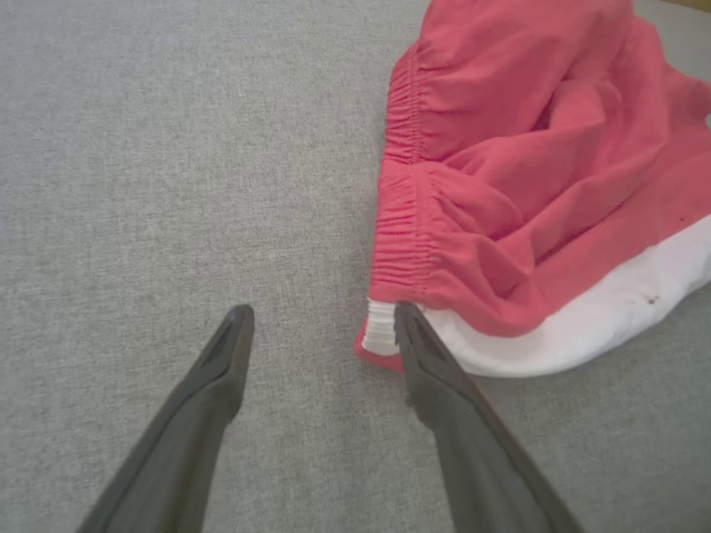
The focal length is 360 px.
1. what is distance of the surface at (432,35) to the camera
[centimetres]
16.5
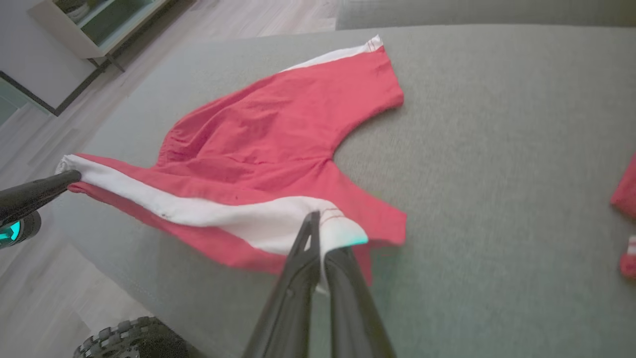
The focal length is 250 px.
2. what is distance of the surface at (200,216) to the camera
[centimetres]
17.7
